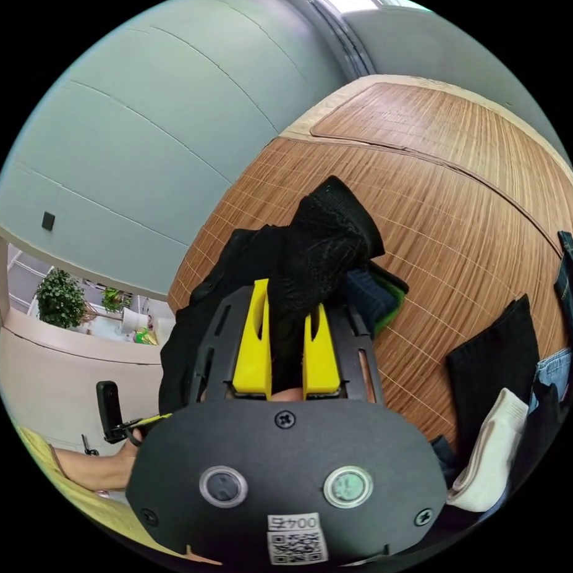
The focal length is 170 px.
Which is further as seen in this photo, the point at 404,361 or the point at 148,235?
the point at 148,235

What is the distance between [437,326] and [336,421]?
0.282 metres

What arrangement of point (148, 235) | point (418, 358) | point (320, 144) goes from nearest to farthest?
point (418, 358) → point (320, 144) → point (148, 235)

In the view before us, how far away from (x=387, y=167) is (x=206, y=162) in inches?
45.35

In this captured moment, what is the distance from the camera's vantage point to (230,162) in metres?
1.036

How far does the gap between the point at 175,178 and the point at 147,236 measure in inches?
17.08

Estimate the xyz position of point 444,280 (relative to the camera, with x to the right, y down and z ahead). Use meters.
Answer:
(0.267, -0.011, 0.217)

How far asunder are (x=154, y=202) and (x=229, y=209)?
0.783 m

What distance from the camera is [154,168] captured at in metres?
0.719

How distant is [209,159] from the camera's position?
0.923 meters

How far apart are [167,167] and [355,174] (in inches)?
44.00

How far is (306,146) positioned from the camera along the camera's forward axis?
0.463 meters

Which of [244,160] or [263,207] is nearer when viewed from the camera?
[263,207]

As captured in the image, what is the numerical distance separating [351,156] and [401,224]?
0.260 m

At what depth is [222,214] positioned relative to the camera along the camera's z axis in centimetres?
55.7

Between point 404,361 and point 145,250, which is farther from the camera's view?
point 145,250

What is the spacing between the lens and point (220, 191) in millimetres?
1135

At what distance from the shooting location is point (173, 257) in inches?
45.83

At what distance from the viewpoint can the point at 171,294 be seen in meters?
0.597

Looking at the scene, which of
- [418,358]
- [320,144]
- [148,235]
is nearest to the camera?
[418,358]

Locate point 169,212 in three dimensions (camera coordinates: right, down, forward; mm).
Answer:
(-809, -510, 959)

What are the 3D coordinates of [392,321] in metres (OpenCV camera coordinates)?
(0.174, 0.057, 0.247)

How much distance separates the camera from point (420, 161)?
0.899ft
